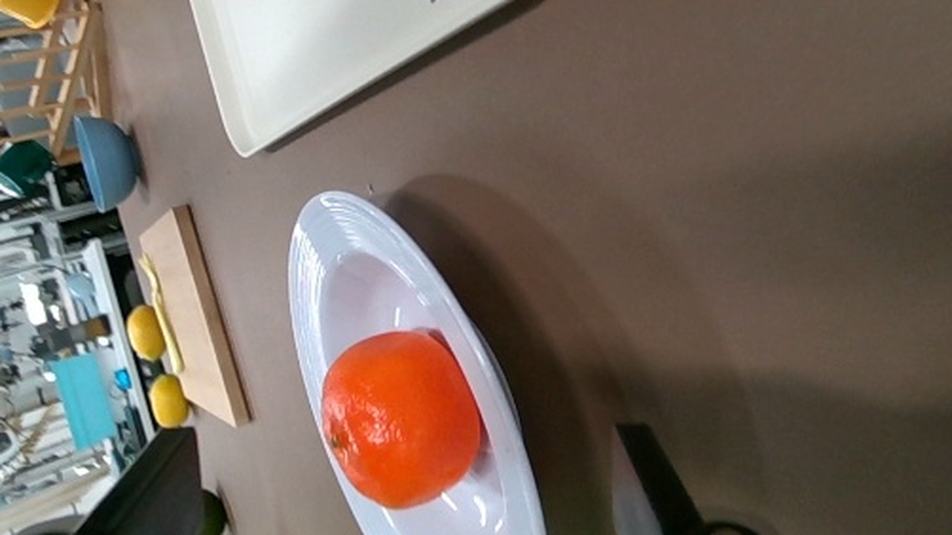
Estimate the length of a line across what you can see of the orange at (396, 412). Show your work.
Actual size ~ 7.1 cm
Endpoints: (362, 342), (437, 494)
Size in the image = sqrt((437 - 362)**2 + (494 - 342)**2) = 169 px
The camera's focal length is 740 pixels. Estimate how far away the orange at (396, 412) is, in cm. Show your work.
Depth = focal length * actual size / size in the image = 740 * 7.1 / 169 = 31.1 cm
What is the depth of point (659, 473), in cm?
12.6
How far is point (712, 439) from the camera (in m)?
0.214
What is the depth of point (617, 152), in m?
0.220
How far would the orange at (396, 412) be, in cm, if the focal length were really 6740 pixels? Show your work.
Depth = focal length * actual size / size in the image = 6740 * 7.1 / 169 = 283.2 cm
